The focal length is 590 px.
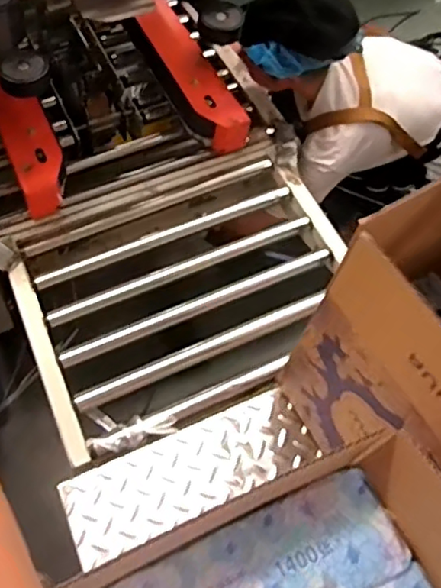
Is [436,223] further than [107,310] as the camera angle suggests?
No

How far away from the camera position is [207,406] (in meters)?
0.989

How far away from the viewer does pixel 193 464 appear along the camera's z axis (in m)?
0.937

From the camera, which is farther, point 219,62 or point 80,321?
point 219,62

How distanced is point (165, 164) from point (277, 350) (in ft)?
1.425

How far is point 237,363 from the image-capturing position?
3.422ft

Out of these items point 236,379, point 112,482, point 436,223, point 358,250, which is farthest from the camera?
point 236,379

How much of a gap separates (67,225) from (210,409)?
1.426 ft

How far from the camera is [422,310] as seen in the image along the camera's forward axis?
0.577 meters

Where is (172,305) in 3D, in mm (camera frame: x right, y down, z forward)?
(-89, 19, 1071)

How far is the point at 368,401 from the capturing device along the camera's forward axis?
75.0cm

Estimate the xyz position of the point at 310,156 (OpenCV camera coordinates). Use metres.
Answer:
(0.195, -0.299, 1.283)

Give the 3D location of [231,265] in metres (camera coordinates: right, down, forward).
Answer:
(0.019, -0.057, 1.121)

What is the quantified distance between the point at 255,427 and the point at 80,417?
27.8cm

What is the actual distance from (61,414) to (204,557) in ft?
1.470

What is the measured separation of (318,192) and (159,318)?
529mm

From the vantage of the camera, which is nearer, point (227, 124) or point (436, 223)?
point (436, 223)

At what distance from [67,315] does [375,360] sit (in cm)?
55.1

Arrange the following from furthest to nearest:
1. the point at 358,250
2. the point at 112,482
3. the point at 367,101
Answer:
the point at 367,101 > the point at 112,482 > the point at 358,250

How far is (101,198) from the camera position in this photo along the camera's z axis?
113.4 centimetres

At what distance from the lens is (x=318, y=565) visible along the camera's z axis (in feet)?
1.873

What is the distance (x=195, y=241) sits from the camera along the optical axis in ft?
3.774

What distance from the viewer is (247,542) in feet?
1.886
